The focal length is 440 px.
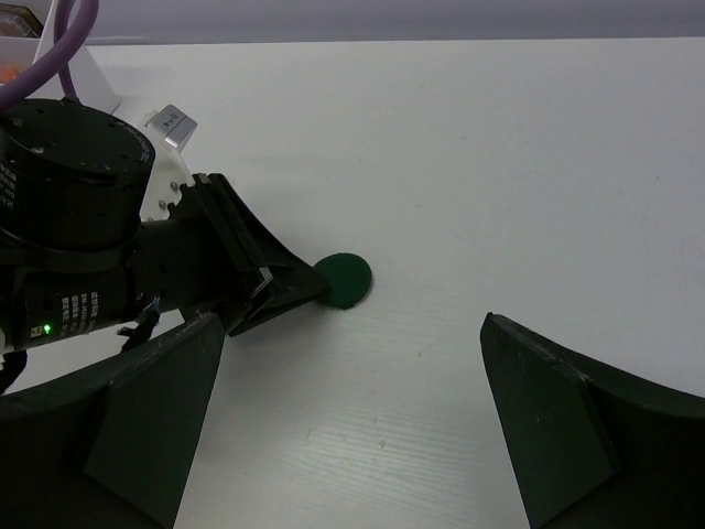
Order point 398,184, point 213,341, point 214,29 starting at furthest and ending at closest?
point 214,29 > point 398,184 > point 213,341

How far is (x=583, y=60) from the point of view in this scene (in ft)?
1.530

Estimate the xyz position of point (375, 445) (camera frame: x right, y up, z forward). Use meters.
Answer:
(0.018, -0.121, 0.287)

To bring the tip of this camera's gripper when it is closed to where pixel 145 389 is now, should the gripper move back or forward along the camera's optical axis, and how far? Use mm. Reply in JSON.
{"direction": "back", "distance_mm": 53}

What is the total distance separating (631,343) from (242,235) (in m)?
0.273

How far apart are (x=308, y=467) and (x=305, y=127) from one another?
1.139 ft

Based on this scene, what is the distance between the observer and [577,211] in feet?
1.187

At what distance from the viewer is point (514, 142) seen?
1.366 feet

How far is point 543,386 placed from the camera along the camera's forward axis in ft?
0.324

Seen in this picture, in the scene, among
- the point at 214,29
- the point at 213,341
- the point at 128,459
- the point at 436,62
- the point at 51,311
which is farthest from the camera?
the point at 214,29

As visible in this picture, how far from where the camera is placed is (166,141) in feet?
0.906

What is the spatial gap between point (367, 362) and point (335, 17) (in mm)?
478

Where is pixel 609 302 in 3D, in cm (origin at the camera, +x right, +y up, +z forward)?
(19.0, -2.9, 31.4)

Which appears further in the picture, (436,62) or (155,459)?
(436,62)

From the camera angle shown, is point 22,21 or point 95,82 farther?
point 95,82

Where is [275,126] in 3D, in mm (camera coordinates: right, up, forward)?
(-82, 155, 492)

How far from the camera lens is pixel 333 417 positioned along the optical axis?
0.990 ft

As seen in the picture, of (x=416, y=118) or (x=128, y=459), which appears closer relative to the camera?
(x=128, y=459)

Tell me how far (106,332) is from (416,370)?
267 millimetres

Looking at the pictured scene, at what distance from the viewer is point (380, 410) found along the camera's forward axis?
0.299 metres

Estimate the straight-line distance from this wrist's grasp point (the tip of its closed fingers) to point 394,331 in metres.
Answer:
0.187

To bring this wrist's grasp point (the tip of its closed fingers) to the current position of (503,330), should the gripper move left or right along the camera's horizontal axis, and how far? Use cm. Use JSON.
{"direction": "right", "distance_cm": 4.5}

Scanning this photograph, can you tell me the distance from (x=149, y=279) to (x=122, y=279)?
0.050ft

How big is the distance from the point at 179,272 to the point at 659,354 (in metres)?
0.314

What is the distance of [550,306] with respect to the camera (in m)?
0.320

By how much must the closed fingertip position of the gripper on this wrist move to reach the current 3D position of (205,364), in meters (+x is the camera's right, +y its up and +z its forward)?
(-0.044, -0.010, -0.016)

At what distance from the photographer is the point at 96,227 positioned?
0.186 metres
